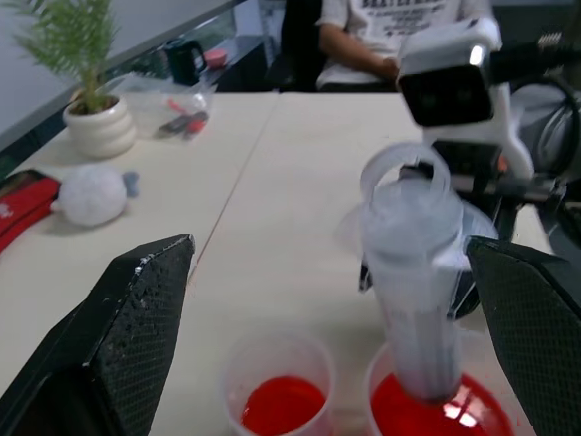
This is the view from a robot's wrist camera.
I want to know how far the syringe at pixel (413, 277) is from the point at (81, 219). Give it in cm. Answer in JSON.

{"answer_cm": 45.2}

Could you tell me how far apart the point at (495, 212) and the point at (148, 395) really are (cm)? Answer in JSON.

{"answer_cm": 18.3}

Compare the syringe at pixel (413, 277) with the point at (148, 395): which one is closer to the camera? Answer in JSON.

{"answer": "point at (148, 395)"}

